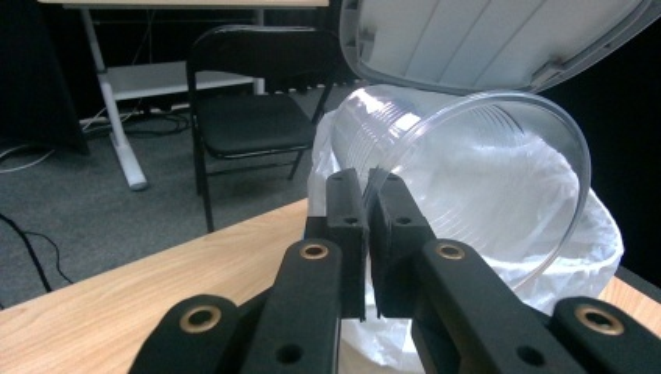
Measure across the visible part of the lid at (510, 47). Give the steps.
Actual span ~ 19.3 cm
Endpoints: (342, 47), (616, 47)
Span in pixels = 616 - 342 = 274 px
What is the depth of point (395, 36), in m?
0.262
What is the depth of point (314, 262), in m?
0.069
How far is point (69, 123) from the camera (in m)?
1.305
